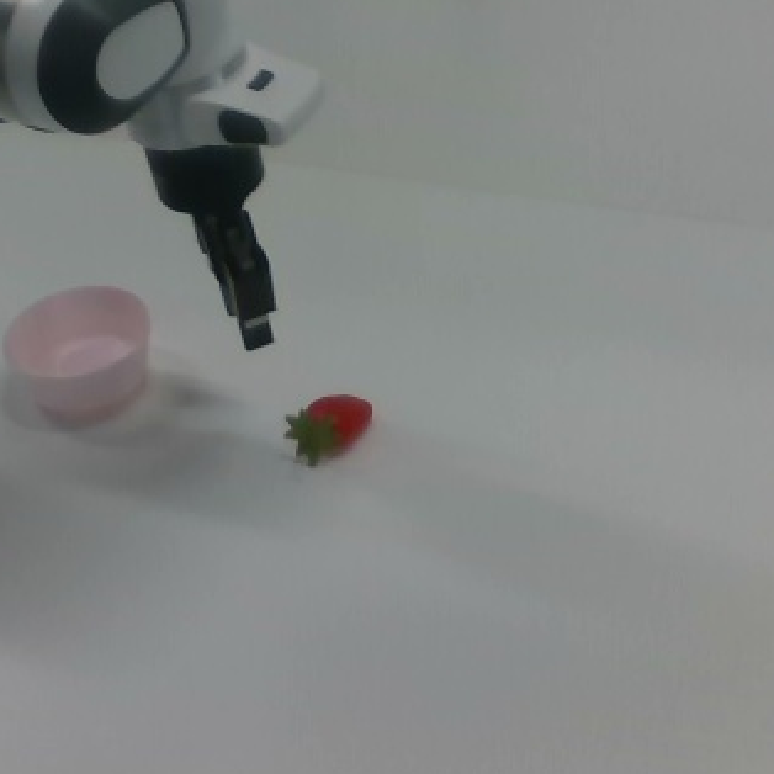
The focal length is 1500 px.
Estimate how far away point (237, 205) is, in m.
0.98
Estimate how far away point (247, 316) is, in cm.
100.7
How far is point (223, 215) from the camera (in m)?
0.98
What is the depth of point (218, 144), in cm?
96.3
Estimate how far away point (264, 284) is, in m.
0.99
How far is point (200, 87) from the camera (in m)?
0.92
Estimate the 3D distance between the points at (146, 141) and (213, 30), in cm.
8.6
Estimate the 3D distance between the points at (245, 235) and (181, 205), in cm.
4.7
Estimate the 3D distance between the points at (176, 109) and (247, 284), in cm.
13.1
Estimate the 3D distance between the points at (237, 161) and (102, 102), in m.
0.15
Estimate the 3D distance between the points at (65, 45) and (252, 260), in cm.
22.0
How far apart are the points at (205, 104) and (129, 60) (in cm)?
8.7
